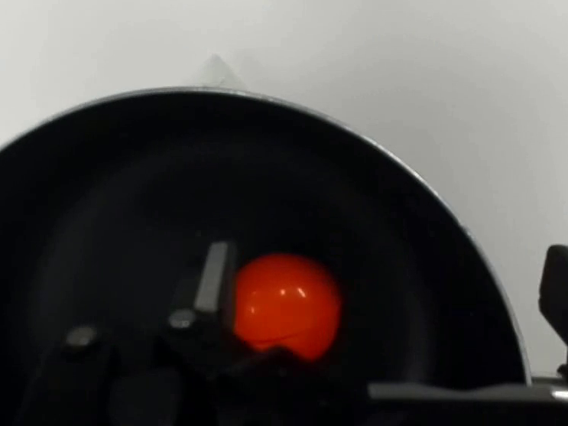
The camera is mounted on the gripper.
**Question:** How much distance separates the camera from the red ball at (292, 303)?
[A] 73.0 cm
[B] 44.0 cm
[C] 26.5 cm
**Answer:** [C]

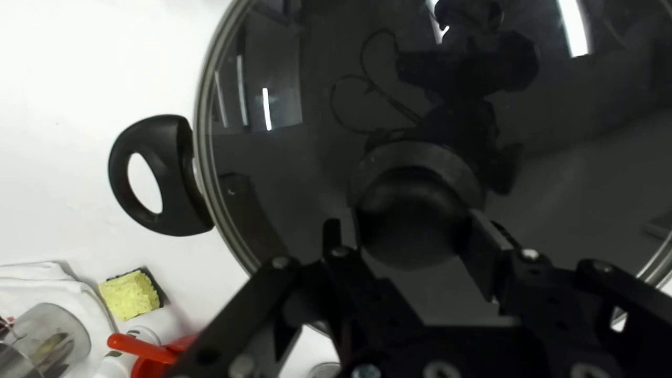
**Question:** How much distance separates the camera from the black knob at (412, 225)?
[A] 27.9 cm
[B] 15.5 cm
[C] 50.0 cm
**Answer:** [B]

